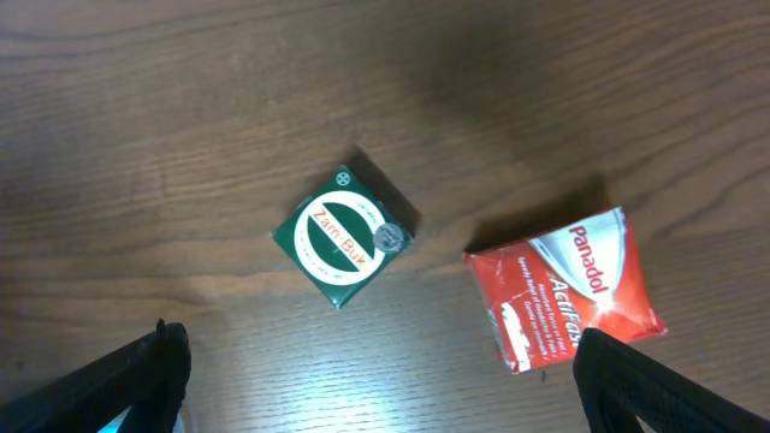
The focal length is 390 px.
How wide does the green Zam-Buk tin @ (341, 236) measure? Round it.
6 centimetres.
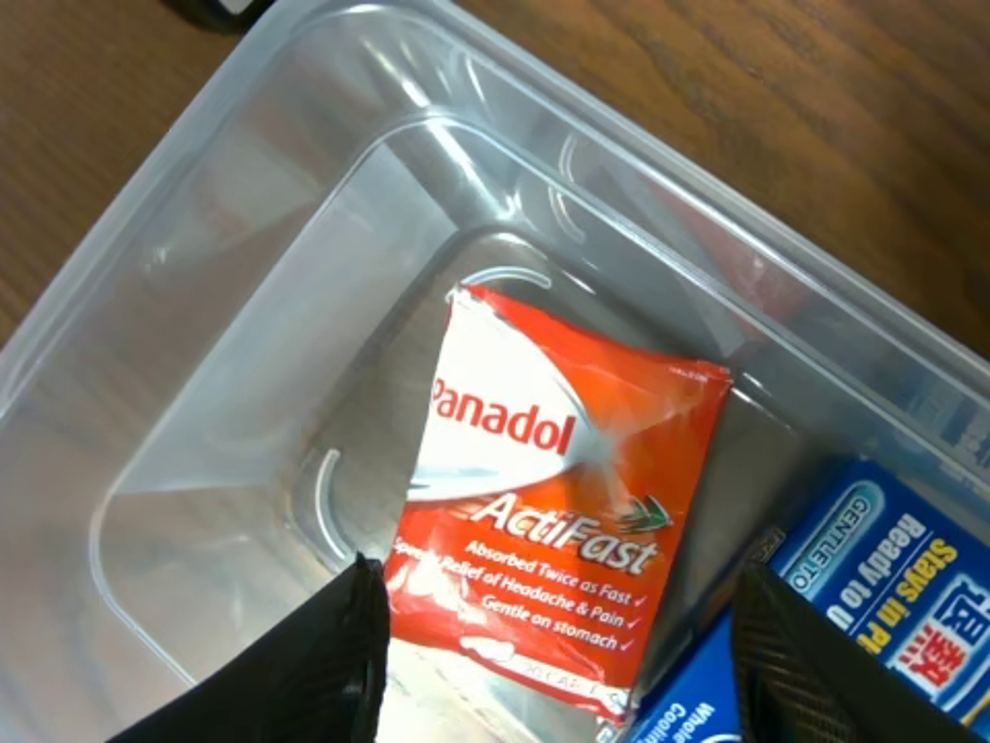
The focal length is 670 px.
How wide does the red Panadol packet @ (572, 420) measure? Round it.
6 centimetres.
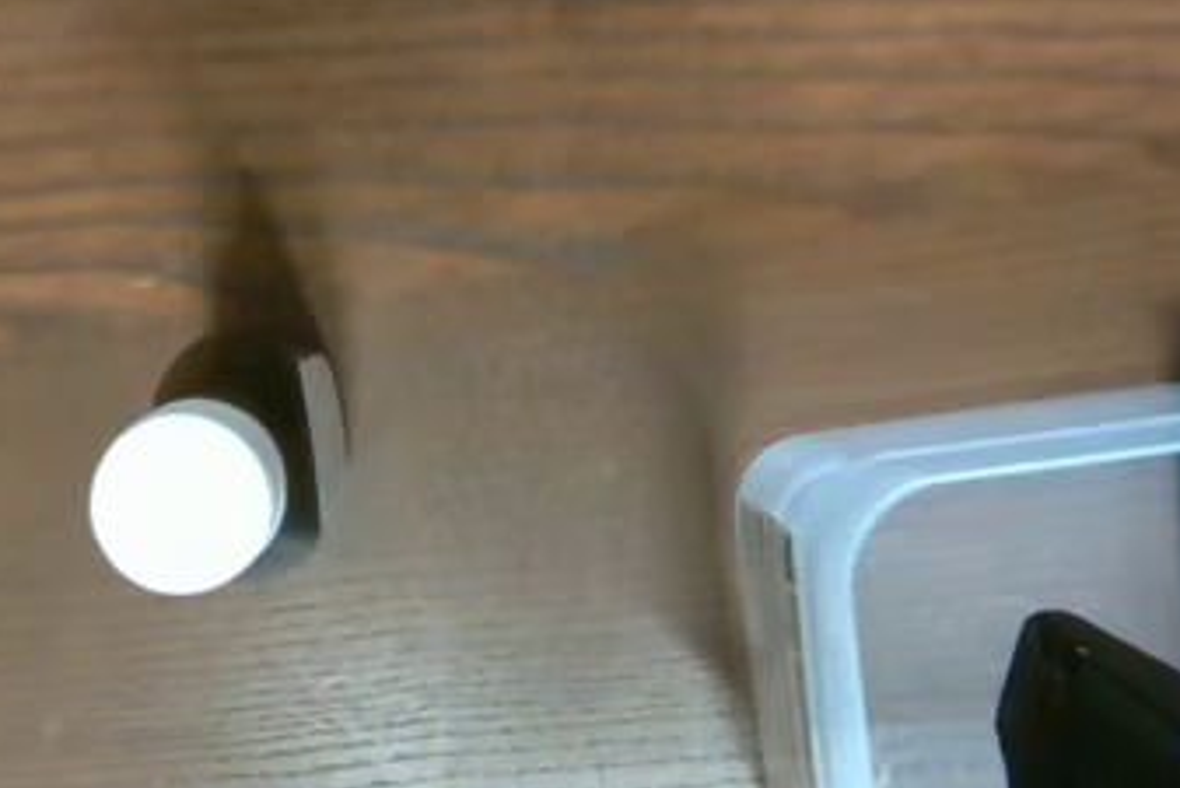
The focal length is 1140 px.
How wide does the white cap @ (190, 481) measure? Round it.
3 centimetres.
